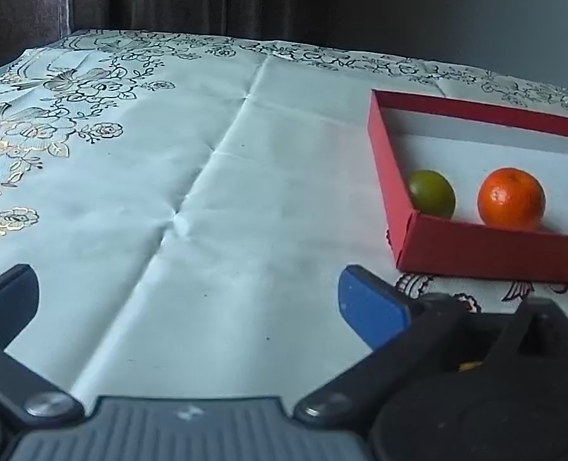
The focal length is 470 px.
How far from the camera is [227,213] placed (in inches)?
10.33

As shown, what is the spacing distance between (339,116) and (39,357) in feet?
1.015

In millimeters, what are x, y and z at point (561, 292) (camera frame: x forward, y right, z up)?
(234, 159, -41)

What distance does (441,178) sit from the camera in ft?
0.841

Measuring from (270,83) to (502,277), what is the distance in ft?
0.994

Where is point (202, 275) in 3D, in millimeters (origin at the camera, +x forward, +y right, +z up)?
(220, -38, -21)

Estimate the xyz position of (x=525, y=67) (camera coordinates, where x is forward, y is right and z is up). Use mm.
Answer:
(1034, 628, 373)

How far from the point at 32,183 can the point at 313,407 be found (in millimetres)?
258

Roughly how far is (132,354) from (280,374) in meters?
0.058

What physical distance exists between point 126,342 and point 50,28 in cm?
61.4

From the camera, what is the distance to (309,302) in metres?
0.214

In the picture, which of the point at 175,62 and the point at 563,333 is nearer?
the point at 563,333

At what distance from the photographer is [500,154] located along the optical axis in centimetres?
36.6

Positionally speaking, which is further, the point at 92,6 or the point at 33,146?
the point at 92,6

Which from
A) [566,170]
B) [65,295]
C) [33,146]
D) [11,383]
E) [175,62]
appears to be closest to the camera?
[11,383]

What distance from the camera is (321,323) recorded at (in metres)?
0.205

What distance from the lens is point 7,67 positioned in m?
0.449

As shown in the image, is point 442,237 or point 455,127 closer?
point 442,237

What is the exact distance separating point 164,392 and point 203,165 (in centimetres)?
17.4

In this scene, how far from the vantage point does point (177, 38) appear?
57.3 centimetres

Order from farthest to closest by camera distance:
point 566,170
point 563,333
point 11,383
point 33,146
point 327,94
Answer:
point 327,94
point 566,170
point 33,146
point 563,333
point 11,383

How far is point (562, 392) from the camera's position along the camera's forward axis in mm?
66

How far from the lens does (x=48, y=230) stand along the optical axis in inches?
8.98
